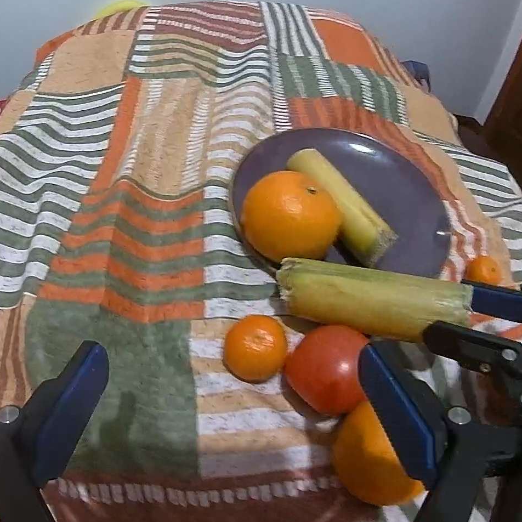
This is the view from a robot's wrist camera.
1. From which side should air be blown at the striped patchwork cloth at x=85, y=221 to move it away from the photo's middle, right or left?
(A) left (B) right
B
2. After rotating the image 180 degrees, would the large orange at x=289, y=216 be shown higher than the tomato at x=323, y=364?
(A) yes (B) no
B
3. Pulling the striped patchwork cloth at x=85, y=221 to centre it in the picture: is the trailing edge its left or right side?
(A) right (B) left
B
